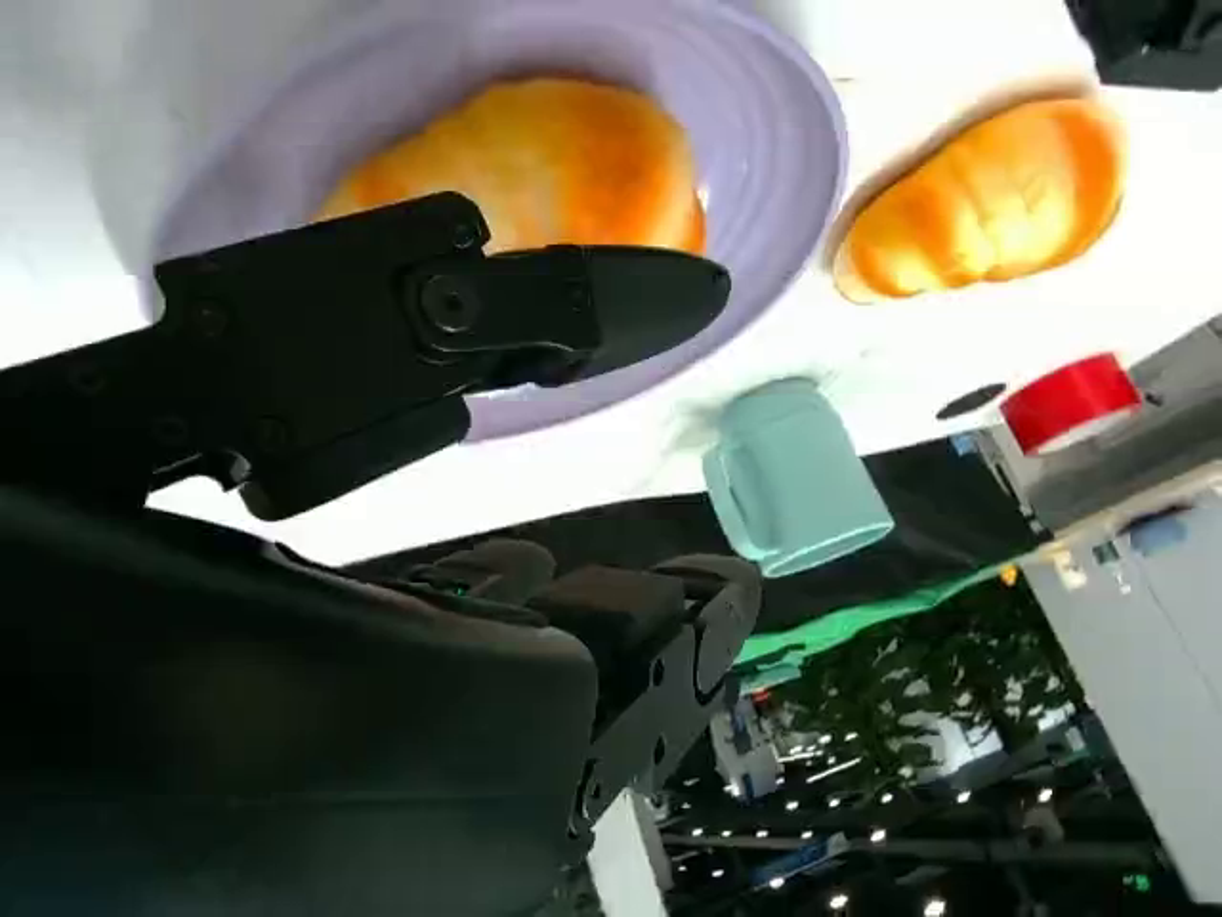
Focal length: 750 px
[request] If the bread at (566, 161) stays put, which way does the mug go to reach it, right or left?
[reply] left
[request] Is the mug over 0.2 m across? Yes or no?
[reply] No
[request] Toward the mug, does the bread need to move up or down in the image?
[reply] down
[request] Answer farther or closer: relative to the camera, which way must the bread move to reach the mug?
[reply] farther
